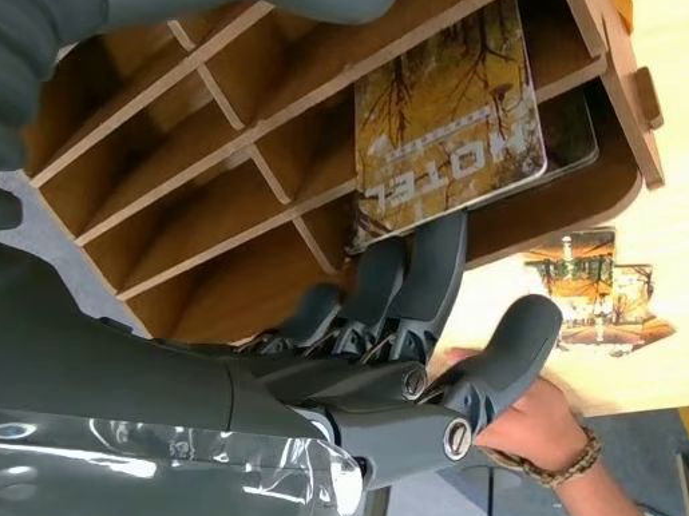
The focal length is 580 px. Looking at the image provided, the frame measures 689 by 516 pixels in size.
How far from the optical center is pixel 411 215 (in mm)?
135

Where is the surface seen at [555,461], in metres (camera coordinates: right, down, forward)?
(0.162, 0.156, 0.423)

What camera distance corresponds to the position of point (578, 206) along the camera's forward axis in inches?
5.12

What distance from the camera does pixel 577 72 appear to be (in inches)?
4.63

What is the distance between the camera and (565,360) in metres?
0.407

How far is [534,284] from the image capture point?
1.154 ft

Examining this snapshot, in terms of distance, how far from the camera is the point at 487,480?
2476mm

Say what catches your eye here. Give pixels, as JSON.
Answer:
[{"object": "hotel card", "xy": [447, 119]}, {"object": "holder", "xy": [234, 187]}]

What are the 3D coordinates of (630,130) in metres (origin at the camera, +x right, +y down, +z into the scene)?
(0.063, -0.028, 0.121)

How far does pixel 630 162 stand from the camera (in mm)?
127

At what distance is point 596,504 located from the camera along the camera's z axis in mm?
418

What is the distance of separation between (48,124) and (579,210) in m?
0.183
